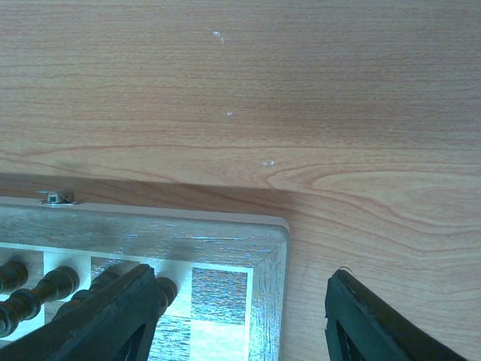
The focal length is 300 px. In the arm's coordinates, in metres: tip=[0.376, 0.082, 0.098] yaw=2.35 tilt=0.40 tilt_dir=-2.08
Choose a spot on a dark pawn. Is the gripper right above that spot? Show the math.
Dark pawn: at (24, 304)
Going straight down, the gripper lands at: (258, 236)
Error right in the image ≈ -0.108 m
Error up in the image ≈ -0.028 m
Image right, in the arm's axes = (cos(yaw), sin(yaw)) = (cos(2.35), sin(2.35)) = (-0.703, 0.711)
Image up, in the arm's axes = (-sin(yaw), cos(yaw)) = (-0.711, -0.703)
Move = error right · image right + error up · image up = -0.108 · (-0.703, 0.711) + (-0.028) · (-0.711, -0.703) = (0.096, -0.057) m
Goal = tip + move = (0.376, 0.082) + (0.096, -0.057) = (0.472, 0.025) m
Distance to move = √(0.096² + (-0.057)²) = 0.112 m
Lined up (within 0.02 m)? 0.112 ≥ 0.02, so no
